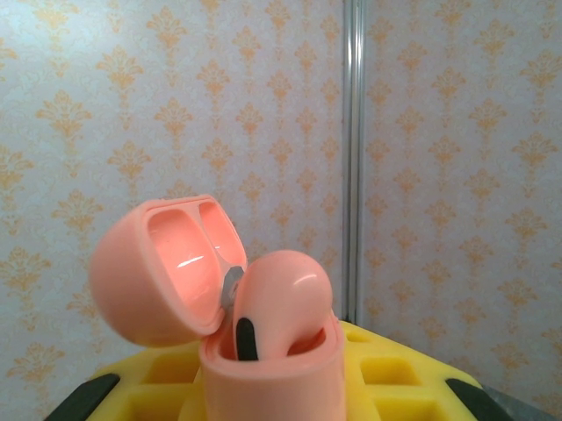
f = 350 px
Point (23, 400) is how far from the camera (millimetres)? 429 mm
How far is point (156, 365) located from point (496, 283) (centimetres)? 69.4 cm
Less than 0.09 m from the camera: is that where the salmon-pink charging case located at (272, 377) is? Yes
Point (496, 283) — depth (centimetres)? 61.7 cm
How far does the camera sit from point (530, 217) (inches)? 22.2 in
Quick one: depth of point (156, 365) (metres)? 0.076 m
